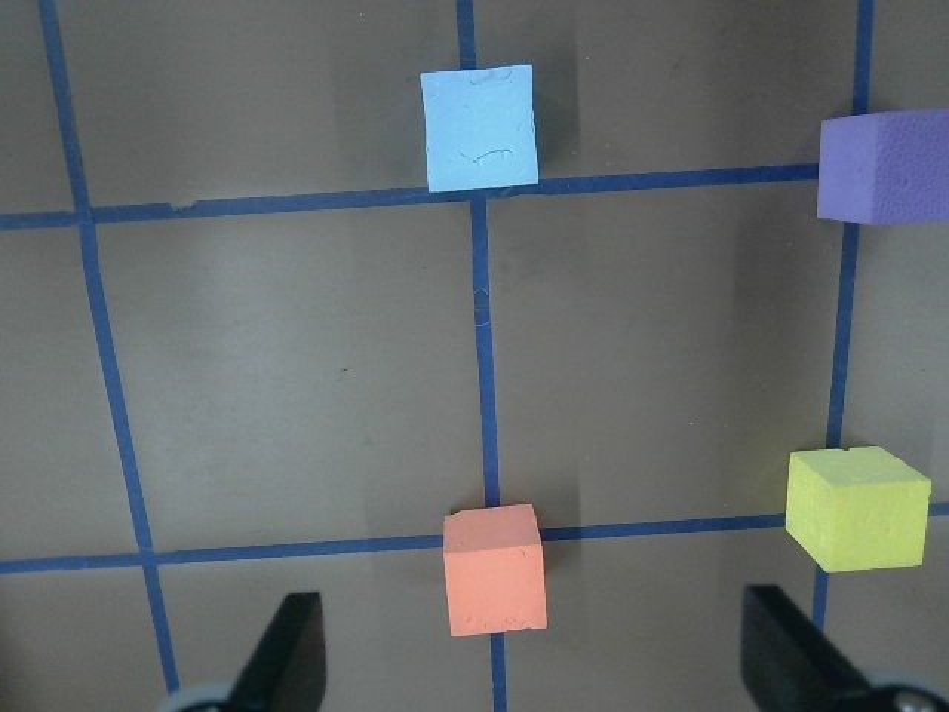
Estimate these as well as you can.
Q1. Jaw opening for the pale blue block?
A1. 5.6 cm

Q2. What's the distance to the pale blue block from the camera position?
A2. 36.0 cm

